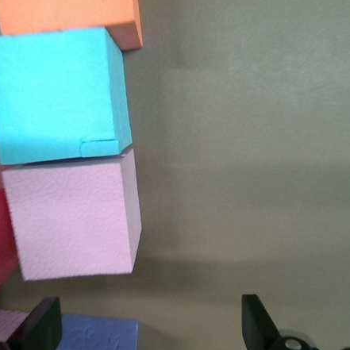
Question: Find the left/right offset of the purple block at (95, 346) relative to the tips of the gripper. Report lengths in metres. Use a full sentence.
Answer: Centering the tool tip on the purple block at (95, 346) calls for a sideways translation of 0.042 m left.

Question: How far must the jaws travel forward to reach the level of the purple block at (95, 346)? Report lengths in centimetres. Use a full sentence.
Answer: The axial distance from the jaws to the purple block at (95, 346) is 4.1 cm.

